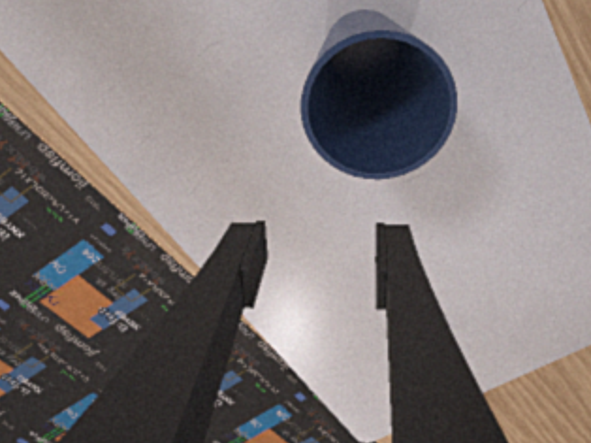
So which is further, the cup at pixel (377, 98) or the spot at (6, 328)? The spot at (6, 328)
If you measured from the camera, how much farther would the spot at (578, 396) be than the spot at (300, 249)? I need it in cm. 7.1 centimetres
does the spot at (362, 221) sit further than 70 centimetres away from the lens
Return a boolean. False
How far do you reckon the cup at pixel (377, 98) is from the spot at (102, 379)? I need it in cm. 125.0 centimetres
How far back from the lens is the spot at (102, 379)? I need it in cm. 135.6 centimetres
Estimate depth: the spot at (157, 210). I need it in cm. 36.2 centimetres
I'd like the distance from the camera to the spot at (23, 200). I need it in cm. 109.8 centimetres
